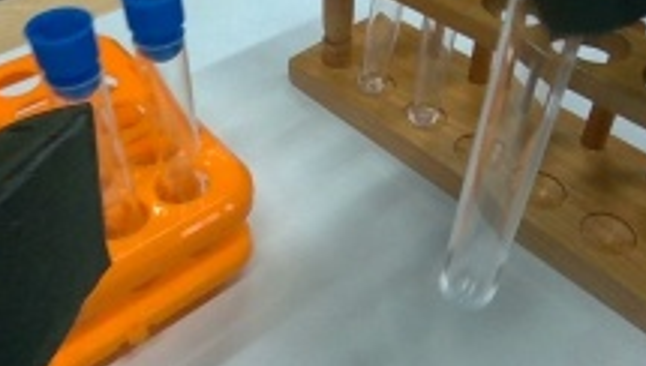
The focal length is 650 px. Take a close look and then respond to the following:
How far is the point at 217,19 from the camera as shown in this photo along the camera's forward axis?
0.370 meters

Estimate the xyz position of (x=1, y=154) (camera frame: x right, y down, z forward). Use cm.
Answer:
(-3.8, -0.3, 7.8)

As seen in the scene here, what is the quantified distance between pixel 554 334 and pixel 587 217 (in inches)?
1.86

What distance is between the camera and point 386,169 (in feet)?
0.941

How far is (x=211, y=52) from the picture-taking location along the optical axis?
34.8cm

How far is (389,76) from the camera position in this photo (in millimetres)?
308

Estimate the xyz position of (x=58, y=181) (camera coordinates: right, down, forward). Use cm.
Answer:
(-3.3, 0.0, 8.1)

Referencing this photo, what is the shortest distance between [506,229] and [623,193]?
13.7 centimetres

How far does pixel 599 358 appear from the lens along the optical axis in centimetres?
22.5

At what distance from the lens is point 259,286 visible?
24.7 cm

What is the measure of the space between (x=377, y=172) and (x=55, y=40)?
0.535 feet

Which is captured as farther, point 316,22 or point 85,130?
point 316,22

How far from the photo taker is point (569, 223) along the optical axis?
24.6 centimetres

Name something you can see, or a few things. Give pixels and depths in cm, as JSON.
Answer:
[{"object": "wooden rack", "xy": [614, 190], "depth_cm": 25.7}]

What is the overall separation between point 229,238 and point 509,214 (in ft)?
0.385

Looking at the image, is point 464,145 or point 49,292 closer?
point 49,292

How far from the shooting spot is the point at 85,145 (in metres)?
0.087

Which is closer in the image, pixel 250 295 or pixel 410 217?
pixel 250 295
